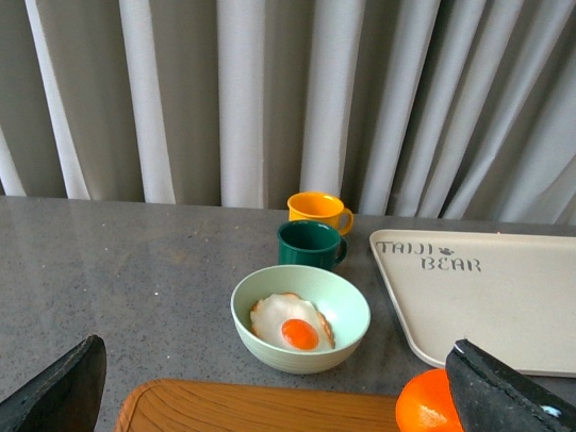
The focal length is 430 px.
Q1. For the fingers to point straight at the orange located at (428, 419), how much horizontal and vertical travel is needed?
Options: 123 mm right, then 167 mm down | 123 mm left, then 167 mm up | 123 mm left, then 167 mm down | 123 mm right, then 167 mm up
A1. 123 mm right, then 167 mm down

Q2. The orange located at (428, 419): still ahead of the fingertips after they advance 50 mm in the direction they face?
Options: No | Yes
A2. Yes

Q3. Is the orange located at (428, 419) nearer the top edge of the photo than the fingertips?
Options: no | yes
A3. no

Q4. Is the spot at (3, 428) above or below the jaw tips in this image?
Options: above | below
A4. below

